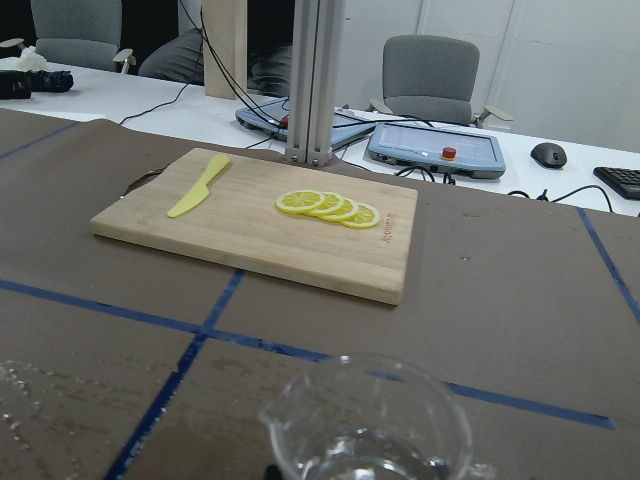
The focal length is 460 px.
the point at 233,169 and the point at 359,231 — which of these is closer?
the point at 359,231

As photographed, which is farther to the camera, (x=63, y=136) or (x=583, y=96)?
(x=583, y=96)

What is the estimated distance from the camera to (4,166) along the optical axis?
61.2 centimetres

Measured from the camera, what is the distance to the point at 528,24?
221.9 cm

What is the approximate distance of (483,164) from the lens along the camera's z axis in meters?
0.990

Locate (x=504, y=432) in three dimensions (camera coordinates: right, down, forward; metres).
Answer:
(0.131, 0.139, 0.331)

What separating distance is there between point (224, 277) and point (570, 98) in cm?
244.1

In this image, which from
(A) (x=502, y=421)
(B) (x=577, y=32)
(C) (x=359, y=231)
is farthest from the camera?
(B) (x=577, y=32)

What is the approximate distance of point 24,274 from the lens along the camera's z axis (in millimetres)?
429

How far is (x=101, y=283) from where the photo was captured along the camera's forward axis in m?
0.427

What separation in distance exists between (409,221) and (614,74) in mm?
2291

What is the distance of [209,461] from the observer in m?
0.291

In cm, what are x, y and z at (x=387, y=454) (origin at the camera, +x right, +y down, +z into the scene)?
(4.0, 13.1, 28.0)

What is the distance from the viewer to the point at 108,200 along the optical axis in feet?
1.844

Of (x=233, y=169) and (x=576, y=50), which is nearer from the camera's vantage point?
(x=233, y=169)

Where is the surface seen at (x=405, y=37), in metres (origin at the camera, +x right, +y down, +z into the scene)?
(0.355, -0.847, 1.947)

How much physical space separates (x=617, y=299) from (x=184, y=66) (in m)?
1.420

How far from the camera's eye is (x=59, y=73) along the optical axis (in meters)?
1.224

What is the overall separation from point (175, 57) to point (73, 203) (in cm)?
112.2

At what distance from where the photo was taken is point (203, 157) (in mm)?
653

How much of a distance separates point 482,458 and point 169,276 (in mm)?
309

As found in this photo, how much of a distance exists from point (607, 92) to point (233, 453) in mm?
2632

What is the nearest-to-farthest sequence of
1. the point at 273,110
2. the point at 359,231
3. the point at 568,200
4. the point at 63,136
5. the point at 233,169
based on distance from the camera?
the point at 359,231 < the point at 233,169 < the point at 63,136 < the point at 568,200 < the point at 273,110
